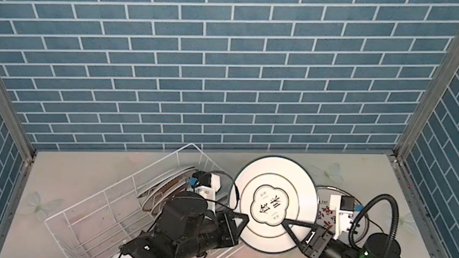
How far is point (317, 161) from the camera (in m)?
1.213
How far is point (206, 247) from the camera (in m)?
0.691
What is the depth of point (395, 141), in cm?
125.5
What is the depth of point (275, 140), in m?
1.250
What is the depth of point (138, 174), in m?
1.024
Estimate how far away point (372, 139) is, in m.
1.239
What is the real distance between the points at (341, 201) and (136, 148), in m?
0.719
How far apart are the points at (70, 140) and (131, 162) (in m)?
0.212
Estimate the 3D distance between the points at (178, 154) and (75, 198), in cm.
32.0
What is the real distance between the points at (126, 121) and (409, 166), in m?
0.909
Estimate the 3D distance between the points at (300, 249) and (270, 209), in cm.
9.9
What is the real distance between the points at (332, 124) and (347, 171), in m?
0.151
